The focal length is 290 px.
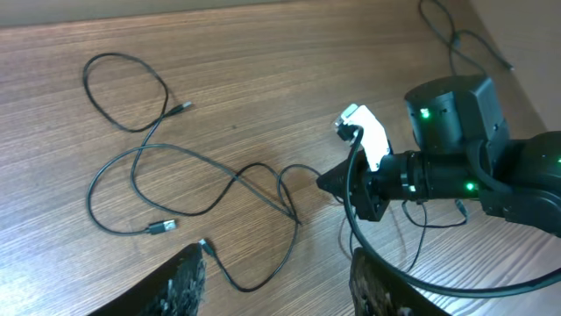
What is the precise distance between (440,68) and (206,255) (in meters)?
0.63

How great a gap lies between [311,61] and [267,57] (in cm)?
8.5

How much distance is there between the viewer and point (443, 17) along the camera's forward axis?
71.4 centimetres

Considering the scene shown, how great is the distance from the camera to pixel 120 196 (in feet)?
1.12

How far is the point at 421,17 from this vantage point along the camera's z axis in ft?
2.23

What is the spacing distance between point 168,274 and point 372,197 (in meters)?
0.29

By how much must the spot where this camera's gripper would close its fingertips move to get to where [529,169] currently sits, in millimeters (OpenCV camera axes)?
(201, -25, 130)

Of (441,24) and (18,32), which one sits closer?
(18,32)

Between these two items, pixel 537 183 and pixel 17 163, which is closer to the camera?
pixel 537 183

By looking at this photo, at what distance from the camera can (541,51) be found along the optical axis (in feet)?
2.30

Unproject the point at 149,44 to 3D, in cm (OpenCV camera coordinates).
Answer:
(-19.2, -16.7, 41.3)

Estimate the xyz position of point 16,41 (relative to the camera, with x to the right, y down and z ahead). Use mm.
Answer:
(-330, -146, 352)

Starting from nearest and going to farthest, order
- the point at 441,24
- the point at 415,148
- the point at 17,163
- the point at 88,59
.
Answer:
the point at 17,163 < the point at 88,59 < the point at 415,148 < the point at 441,24

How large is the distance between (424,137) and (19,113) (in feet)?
1.48

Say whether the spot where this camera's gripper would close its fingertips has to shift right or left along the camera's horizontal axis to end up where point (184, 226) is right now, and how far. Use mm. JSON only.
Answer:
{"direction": "left", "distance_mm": 121}

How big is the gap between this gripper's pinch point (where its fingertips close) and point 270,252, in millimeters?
307

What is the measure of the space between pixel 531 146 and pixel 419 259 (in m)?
0.29

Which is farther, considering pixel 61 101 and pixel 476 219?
pixel 476 219

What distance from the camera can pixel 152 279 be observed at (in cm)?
6.7

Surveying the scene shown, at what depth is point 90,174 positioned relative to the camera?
1.110ft

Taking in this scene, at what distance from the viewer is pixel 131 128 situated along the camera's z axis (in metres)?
0.37

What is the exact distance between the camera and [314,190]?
1.440ft

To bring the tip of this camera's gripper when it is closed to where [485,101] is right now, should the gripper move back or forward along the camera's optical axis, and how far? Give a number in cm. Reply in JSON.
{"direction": "forward", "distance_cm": 14.3}

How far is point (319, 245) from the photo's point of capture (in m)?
0.42

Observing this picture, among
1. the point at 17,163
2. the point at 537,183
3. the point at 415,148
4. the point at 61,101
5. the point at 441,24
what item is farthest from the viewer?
the point at 441,24

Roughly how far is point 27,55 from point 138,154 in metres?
0.18

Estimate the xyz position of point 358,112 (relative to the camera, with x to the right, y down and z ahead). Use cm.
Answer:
(9.2, -5.4, 33.4)
